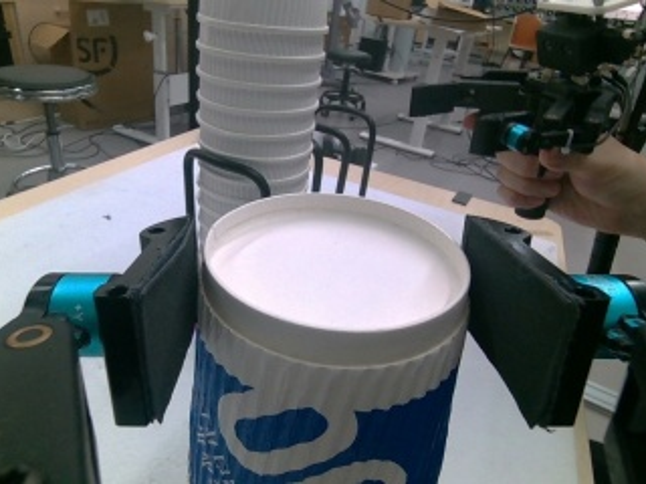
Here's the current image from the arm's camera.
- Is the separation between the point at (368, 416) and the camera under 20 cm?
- yes
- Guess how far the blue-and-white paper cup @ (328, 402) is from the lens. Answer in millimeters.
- Depth: 78 mm.
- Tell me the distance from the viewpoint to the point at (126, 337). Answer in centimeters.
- Estimated at 7.0 cm.
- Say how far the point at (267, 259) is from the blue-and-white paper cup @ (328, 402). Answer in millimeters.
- Around 33 mm, point to point.
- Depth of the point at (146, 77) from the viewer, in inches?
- Close to 97.6 in.
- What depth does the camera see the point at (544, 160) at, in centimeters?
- Around 31.2 cm.
